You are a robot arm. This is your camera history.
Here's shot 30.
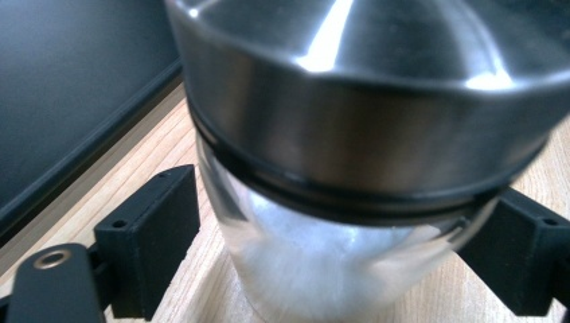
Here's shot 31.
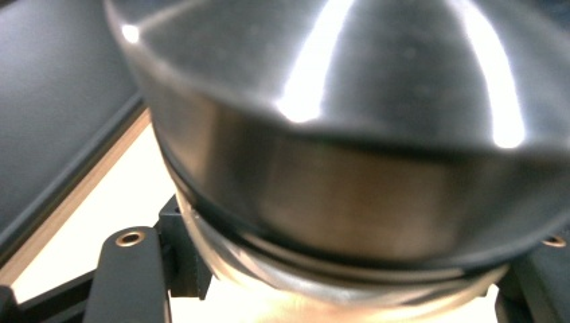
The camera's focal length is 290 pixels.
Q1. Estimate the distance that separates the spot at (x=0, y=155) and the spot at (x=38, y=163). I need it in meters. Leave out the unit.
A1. 0.032

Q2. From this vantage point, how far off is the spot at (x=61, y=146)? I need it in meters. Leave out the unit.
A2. 0.221

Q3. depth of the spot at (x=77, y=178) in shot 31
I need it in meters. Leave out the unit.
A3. 0.206

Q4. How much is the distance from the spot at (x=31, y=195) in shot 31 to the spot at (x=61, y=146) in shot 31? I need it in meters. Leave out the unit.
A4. 0.043

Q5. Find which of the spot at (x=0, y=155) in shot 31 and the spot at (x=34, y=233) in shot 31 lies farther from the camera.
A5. spot at (x=0, y=155) in shot 31

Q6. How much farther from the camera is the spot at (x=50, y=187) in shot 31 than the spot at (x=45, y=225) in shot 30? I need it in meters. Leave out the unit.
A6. 0.037

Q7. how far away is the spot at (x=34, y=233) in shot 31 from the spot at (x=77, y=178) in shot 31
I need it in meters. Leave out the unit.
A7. 0.042

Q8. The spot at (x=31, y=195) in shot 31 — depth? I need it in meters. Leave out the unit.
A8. 0.197

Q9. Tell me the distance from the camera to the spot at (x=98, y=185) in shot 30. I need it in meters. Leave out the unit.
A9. 0.182

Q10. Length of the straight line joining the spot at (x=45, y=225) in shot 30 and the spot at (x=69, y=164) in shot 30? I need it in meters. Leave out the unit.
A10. 0.043

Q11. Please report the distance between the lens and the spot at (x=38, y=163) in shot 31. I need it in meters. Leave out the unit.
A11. 0.212

